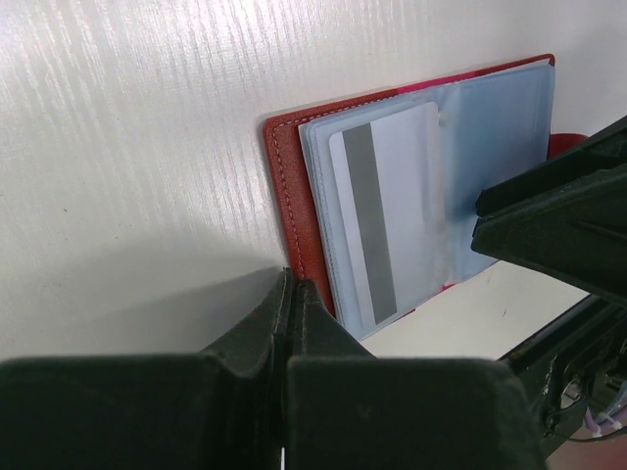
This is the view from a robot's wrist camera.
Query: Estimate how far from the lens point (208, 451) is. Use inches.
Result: That's 1.5 in.
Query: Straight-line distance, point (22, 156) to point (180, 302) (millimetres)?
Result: It comes to 62 mm.
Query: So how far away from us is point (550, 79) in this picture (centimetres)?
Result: About 19.0 cm from the camera.
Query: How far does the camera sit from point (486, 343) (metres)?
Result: 0.241 m, roughly.
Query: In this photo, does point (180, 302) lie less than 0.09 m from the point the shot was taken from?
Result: no
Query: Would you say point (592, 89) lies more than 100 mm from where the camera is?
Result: yes
